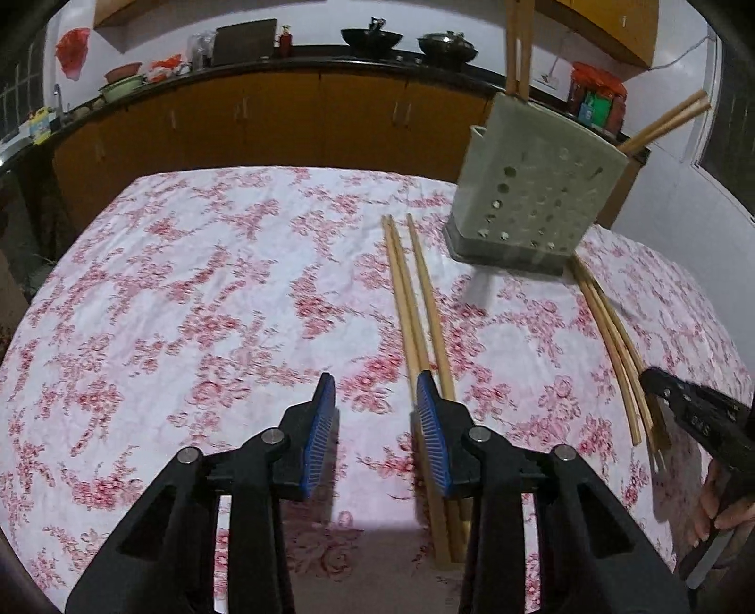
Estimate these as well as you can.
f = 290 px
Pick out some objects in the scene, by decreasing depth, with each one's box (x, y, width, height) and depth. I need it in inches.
- green container: [444, 94, 184, 181], 7.1 in
- wooden chopstick: [406, 213, 65, 350], 4.4 in
- wooden chopstick: [382, 216, 70, 353], 4.2 in

